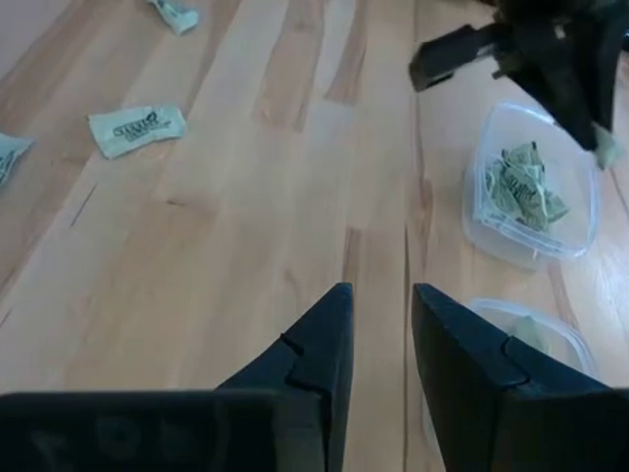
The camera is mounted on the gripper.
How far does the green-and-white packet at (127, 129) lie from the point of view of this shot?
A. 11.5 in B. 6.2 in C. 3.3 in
A.
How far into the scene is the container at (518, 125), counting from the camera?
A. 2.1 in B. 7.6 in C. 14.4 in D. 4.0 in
C.
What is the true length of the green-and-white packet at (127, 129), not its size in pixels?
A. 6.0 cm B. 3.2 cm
A.
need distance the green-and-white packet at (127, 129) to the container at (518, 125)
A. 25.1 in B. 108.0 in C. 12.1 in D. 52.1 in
C.
